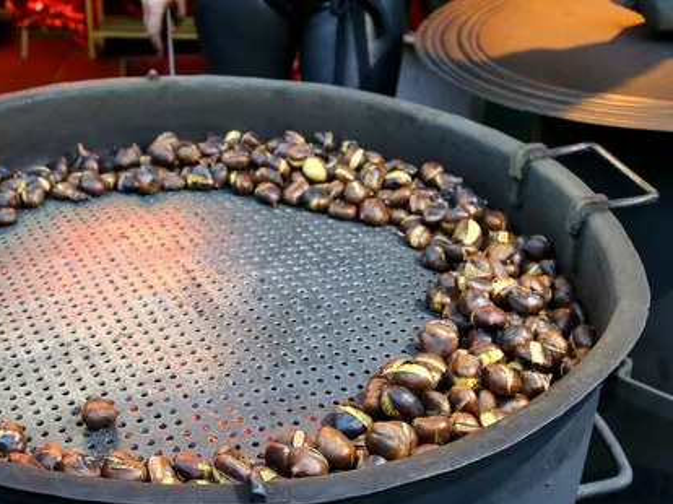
In terms of distance to the camera, between the curved metal edge at [197, 499] and the perforated metal plate at [173, 319] the larger belongs to the perforated metal plate.
The distance from the camera to the metal handle on pan at [618, 166] is 122 centimetres.
Measured point to point, the spot at pixel [160, 273] and the perforated metal plate at [173, 319] are 7 centimetres apart.
